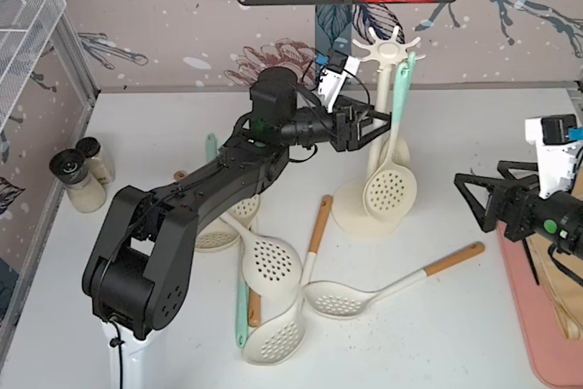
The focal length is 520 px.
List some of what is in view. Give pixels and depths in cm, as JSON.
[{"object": "cream salt shaker", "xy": [88, 145], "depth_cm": 100.2}, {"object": "black lid pepper shaker", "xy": [68, 165], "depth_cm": 95.4}]
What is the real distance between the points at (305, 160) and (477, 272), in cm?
39.3
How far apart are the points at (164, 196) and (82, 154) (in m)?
0.49
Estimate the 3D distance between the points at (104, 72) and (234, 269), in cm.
60.0
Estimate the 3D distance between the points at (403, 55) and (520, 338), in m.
0.52
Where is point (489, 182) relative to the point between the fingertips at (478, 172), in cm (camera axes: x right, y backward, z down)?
-1.4, 8.2, 0.5
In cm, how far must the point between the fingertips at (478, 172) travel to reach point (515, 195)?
10.3
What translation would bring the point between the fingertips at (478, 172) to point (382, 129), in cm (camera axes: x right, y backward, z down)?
-10.9, -11.6, -5.6
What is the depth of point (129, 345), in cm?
55.3
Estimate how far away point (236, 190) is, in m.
0.66
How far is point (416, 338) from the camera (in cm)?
86.3
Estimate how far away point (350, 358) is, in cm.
84.9
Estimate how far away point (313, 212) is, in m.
1.01
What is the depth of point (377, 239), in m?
0.97
